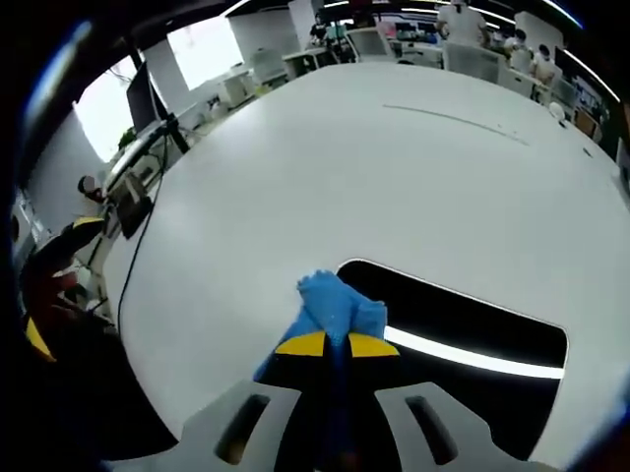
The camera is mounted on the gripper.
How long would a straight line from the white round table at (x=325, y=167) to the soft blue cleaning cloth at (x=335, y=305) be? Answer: Approximately 17.6 cm.
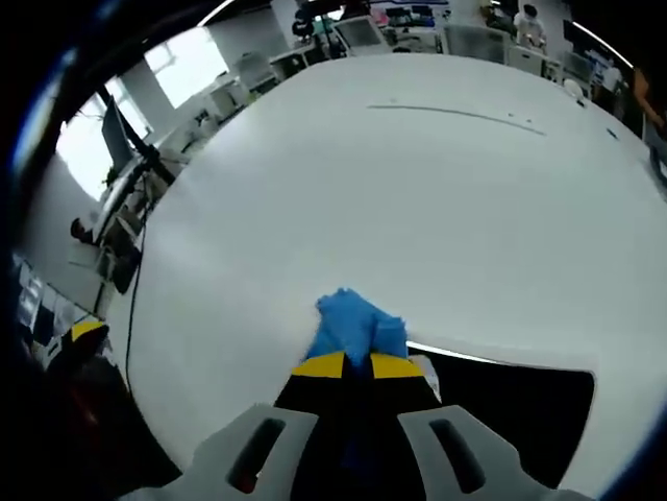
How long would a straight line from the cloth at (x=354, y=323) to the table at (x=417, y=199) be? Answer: Approximately 12.4 cm.
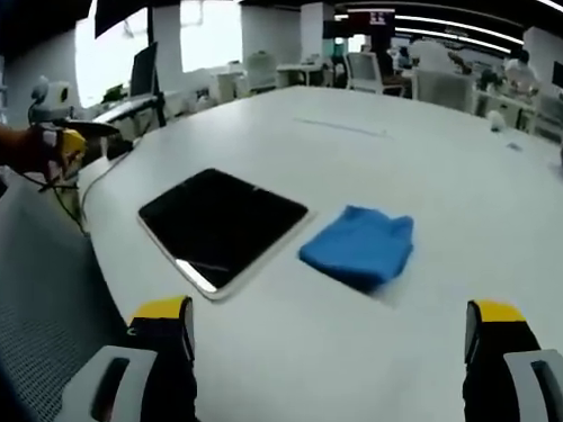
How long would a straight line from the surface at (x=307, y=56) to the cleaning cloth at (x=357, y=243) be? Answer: Approximately 658.8 cm.
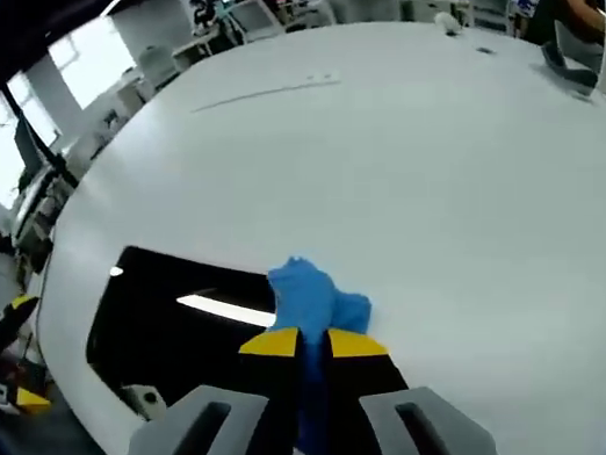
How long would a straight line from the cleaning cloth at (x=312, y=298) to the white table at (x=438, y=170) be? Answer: Approximately 16.8 cm.
